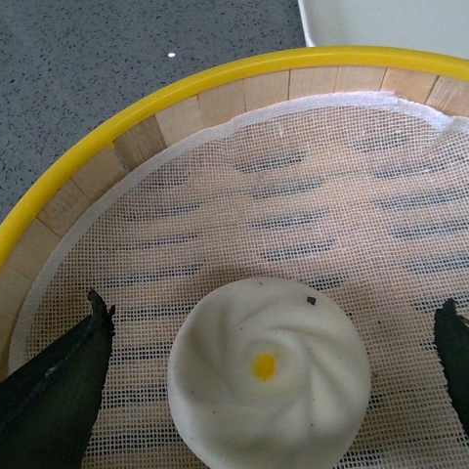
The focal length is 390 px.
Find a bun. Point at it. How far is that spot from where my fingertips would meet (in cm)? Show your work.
Where the fingertips would meet: pixel (268, 322), depth ≈ 10.2 cm
Bun: pixel (269, 375), depth ≈ 9.5 cm
Forward = object depth - fingertip depth = 9.5 - 10.2 = -0.7 cm
Right of the fingertips ≈ 0.0 cm
Down from the fingertips ≈ 1.2 cm
Straight-line distance = √(forward² + right² + down²) = √((-0.7)² + 0.0² + 1.2²) = 1.4 cm
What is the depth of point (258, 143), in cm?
15.4
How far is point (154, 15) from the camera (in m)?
0.25
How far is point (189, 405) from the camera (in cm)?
9.7
